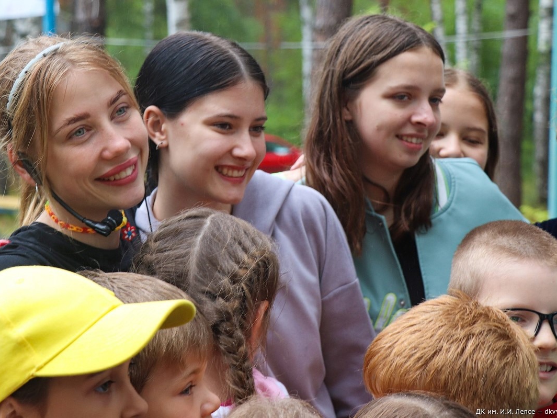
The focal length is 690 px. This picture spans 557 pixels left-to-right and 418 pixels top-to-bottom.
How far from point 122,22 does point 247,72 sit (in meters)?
22.2

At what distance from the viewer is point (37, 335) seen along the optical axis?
1.47 m

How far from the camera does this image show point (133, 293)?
1831mm

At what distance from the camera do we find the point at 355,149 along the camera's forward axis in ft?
10.4

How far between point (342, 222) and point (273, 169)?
12.2 metres

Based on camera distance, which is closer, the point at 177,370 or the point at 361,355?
the point at 177,370

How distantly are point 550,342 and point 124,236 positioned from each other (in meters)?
1.48

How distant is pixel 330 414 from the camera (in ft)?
8.66

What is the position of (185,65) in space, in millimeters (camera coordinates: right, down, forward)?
(-365, -562, 2697)

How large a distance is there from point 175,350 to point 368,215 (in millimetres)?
1538

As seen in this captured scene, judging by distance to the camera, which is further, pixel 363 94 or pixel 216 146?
pixel 363 94

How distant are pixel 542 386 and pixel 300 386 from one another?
835mm

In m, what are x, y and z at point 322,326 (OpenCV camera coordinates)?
(0.18, 0.47, 2.73)

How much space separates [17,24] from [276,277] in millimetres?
14918

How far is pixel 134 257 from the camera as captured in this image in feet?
7.26

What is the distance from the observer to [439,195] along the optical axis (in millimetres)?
3255

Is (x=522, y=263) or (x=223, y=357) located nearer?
(x=223, y=357)

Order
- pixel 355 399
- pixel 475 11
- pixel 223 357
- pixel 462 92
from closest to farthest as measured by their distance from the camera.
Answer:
pixel 223 357, pixel 355 399, pixel 462 92, pixel 475 11

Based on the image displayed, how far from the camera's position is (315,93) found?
132 inches

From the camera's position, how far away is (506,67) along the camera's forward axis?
10484mm

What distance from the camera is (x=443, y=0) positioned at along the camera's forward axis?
21965mm

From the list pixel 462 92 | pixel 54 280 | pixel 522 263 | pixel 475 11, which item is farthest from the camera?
pixel 475 11

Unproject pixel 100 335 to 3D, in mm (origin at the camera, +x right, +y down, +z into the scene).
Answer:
(-390, 276, 1507)
